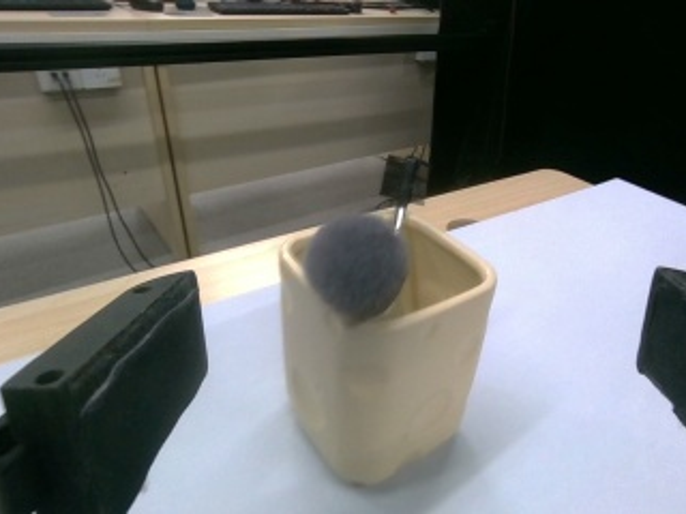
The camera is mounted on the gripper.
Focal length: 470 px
What's the z-distance of pixel (470,378) from the camera? No need to be exact. Answer in a sentence. I'd say 225 millimeters.
is pixel (616,118) behind pixel (393,221) depth-wise
Reply YES or NO. YES
Tell me the distance from the camera to pixel (73,67). No need to be exact. Tell me briefly. 828 millimeters or so.
Could you estimate how far pixel (579,356) is from the camera? No need to be exact. Answer in a sentence. I'd estimate 311 millimeters.
How far back from the lens is pixel (50,61)? No need to be exact. Tell me briefly. Around 806 millimeters.
For this image, determine the depth of pixel (517,285). No need to be exact. Tell me briefly. About 381 millimeters from the camera.
Estimate, in the real 3D scene, the distance from pixel (393,221) to pixel (73,67). No need to be exact. Tell me briefly. 819 millimeters
